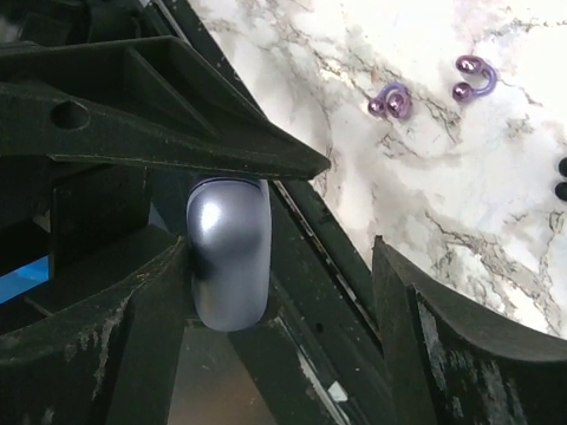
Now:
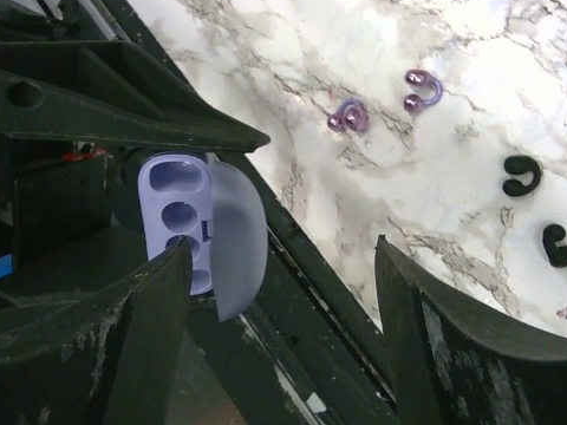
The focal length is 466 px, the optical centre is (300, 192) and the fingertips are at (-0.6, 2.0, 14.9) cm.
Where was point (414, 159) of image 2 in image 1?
[458, 152]
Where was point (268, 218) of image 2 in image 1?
[298, 202]
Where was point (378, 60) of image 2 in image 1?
[427, 43]
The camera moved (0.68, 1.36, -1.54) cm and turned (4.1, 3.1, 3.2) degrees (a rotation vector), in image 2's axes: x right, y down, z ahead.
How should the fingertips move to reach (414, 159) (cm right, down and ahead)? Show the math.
Match in image 1: (458, 152)
Lens distortion: small
With the camera's turn undone = (458, 152) rotated by (-4.1, -3.1, -3.2) degrees = (428, 178)
Disparity in y = 178 - 159 = 19 px
Pixels from centre = 178 - 192 = -14 px
Depth = (focal length * move down - pixels from centre * move ahead) / disparity = (466 * 1.36 - (-14) * (-1.54)) / 19 = (633.76 - 21.56) / 19 = 612.2 / 19 = 32.2 cm
Right of the camera = (x - centre x) * depth / focal length = (414 - 300) * 32.2 / 466 = 7.9 cm
Down from the camera = (y - centre y) * depth / focal length = (159 - 192) * 32.2 / 466 = -2.3 cm
Offset = (right, down, depth) - fingertips = (7.9, -2.3, 32.2) - (-0.6, 2.0, 14.9) = (8.5, -4.3, 17.3) cm
Would closing now pinch that exact spot? no
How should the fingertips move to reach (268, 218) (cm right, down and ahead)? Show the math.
Match in image 1: (298, 202)
Lens distortion: small
With the camera's turn undone = (298, 202) rotated by (-4.1, -3.1, -3.2) degrees = (274, 236)
Disparity in y = 236 - 218 = 18 px
Pixels from centre = 236 - 192 = 44 px
Depth = (focal length * move down - pixels from centre * move ahead) / disparity = (466 * 1.36 - 44 * (-1.54)) / 18 = (633.76 - (-67.76)) / 18 = 701.52 / 18 = 39.0 cm
Right of the camera = (x - centre x) * depth / focal length = (268 - 300) * 39.0 / 466 = -2.7 cm
Down from the camera = (y - centre y) * depth / focal length = (218 - 192) * 39.0 / 466 = 2.2 cm
Offset = (right, down, depth) - fingertips = (-2.7, 2.2, 39.0) - (-0.6, 2.0, 14.9) = (-2.1, 0.2, 24.1) cm
Would closing now pinch that exact spot? no
